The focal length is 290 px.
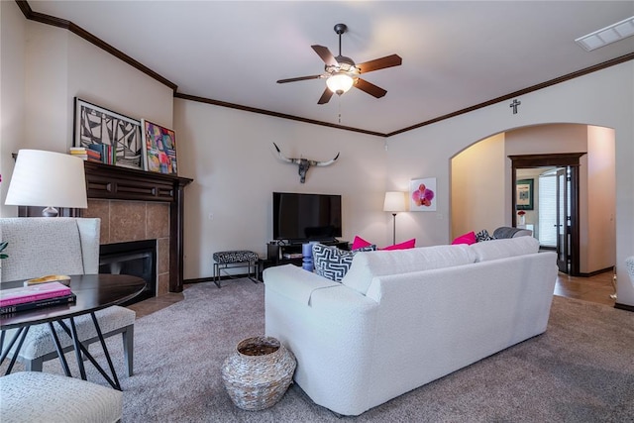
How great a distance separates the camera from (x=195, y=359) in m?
2.11

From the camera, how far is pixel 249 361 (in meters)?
1.52

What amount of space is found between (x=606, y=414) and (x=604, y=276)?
4.73 m

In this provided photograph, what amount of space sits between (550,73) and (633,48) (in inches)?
27.1

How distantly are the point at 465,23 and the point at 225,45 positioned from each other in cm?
232

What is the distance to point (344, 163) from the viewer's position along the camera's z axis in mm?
5762

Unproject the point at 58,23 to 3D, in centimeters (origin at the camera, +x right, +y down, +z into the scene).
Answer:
(-236, -172, 262)

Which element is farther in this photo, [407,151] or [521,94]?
[407,151]

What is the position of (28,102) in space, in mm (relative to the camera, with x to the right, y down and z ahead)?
(-2545, -960, 2523)

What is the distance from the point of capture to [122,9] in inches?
97.3

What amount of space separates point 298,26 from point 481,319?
9.37 feet

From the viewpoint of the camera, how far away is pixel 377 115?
5.05 m

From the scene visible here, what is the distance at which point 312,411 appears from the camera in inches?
61.3

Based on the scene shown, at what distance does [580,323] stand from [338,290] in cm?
282

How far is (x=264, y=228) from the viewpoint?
489cm

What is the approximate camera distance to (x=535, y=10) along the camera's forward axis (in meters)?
2.44

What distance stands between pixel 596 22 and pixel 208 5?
3.44 meters

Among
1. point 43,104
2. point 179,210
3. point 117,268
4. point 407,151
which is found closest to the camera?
point 43,104

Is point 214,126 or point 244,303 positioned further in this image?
point 214,126

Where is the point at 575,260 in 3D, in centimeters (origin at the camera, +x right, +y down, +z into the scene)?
(446, 84, 495)

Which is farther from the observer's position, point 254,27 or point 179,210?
point 179,210

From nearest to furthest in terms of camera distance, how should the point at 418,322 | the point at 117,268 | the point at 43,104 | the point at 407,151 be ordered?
the point at 418,322, the point at 43,104, the point at 117,268, the point at 407,151

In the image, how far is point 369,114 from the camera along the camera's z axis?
4996 mm
